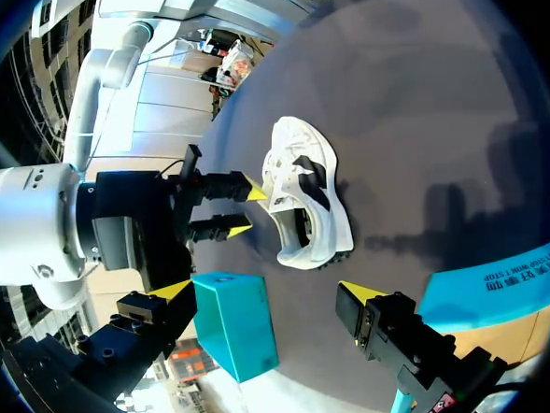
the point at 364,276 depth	29.0cm
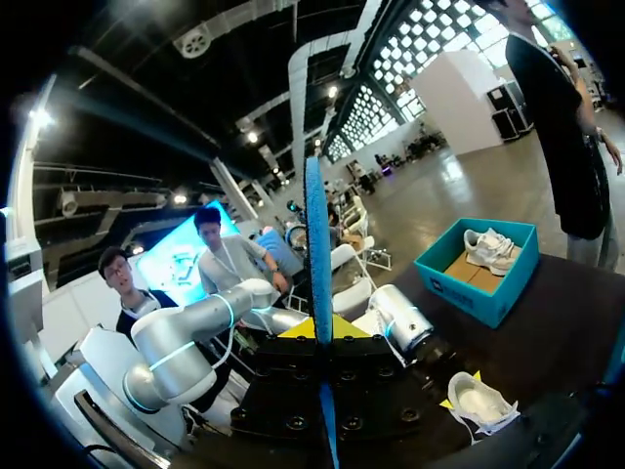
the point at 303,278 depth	351.8cm
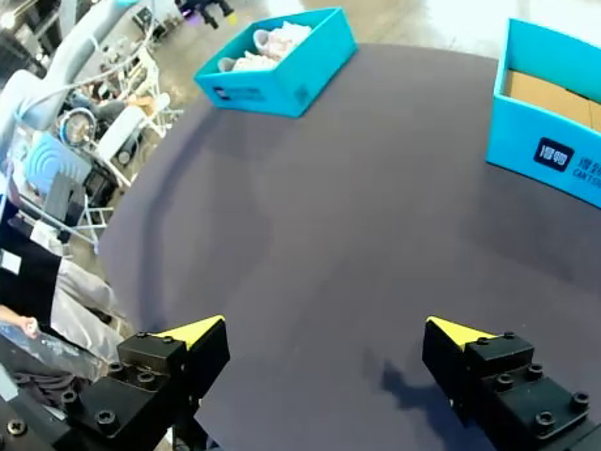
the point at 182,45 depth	469.9cm
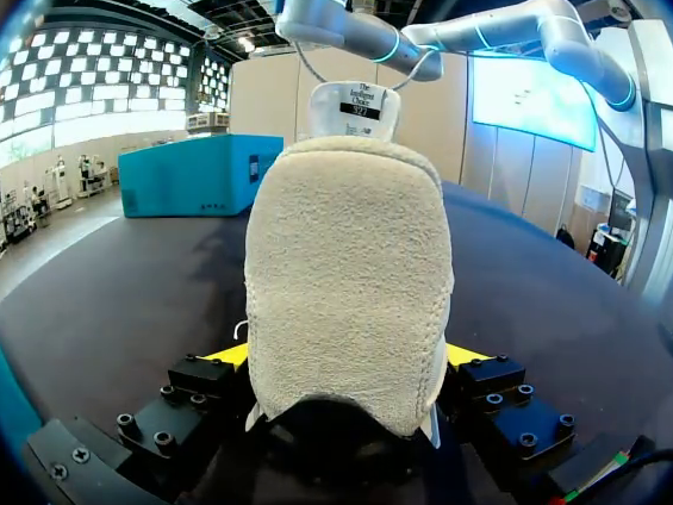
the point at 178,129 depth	433.7cm
